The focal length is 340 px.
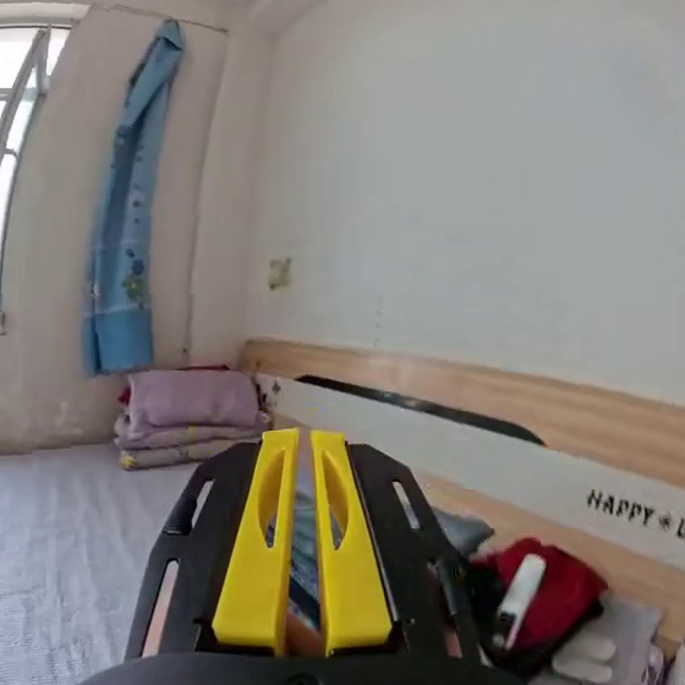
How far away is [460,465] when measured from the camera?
100.1 centimetres

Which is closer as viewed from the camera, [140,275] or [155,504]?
[155,504]

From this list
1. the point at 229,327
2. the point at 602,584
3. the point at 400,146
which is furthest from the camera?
the point at 229,327

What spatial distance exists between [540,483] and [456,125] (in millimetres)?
1258

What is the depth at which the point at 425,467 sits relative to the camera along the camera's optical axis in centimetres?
108.1

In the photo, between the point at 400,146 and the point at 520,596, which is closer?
the point at 520,596

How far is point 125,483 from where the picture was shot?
1136 millimetres

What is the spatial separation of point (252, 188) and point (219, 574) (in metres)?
2.261

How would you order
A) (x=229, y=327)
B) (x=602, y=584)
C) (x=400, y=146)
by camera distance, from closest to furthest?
(x=602, y=584) < (x=400, y=146) < (x=229, y=327)

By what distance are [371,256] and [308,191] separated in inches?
23.74

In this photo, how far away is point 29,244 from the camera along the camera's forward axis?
1.266m

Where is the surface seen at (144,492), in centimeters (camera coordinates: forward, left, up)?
(110.3, 77.2, -55.3)

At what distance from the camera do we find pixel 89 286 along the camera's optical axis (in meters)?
1.485

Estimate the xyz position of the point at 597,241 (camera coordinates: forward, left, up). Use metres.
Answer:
(0.819, -0.711, 0.319)

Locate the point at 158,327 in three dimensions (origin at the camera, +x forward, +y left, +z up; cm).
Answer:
(173.6, 100.0, 12.0)

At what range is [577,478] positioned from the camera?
74.8 centimetres

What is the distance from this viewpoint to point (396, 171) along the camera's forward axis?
1351 millimetres

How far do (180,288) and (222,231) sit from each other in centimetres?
41.5

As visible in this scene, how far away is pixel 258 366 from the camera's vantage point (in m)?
1.895

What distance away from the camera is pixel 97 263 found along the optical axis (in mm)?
1469

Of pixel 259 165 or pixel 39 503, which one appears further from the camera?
pixel 259 165

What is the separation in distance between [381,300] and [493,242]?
0.476 metres

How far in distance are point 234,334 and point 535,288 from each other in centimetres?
161.6
